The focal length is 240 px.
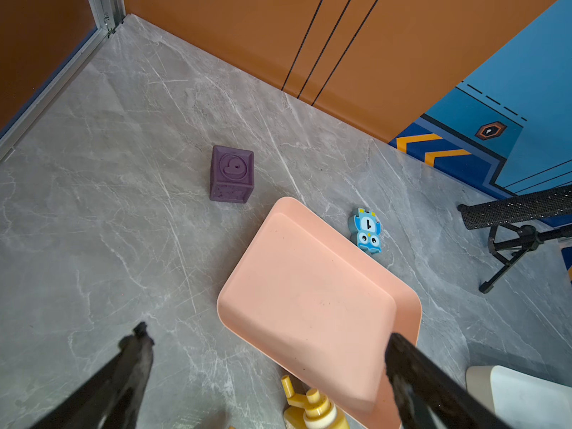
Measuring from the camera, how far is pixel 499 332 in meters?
0.478

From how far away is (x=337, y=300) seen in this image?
36.9 centimetres

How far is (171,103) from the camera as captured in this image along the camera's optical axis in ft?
1.220

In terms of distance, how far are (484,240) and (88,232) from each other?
0.726 meters

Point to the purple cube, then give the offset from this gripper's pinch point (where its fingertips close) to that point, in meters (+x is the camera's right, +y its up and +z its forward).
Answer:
[231,174], offset (-0.068, 0.099, 0.219)

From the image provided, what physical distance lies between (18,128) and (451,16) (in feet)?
2.043

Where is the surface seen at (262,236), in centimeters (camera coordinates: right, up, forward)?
(-3.6, -3.1, 35.5)

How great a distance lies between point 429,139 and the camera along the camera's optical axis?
1.793ft

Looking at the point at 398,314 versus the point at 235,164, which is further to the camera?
the point at 398,314

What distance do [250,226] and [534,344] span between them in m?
0.601

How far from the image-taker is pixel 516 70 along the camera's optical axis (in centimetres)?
40.5

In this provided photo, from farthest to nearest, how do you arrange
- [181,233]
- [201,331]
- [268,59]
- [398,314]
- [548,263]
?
1. [548,263]
2. [268,59]
3. [398,314]
4. [181,233]
5. [201,331]

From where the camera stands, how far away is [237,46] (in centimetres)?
43.9

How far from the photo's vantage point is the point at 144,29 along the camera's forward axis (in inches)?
15.74

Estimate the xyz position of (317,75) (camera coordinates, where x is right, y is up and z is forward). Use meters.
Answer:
(0.060, 0.250, 0.462)

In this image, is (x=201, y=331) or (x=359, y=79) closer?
(x=201, y=331)

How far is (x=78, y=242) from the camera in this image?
0.265 metres

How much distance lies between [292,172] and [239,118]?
0.127 metres
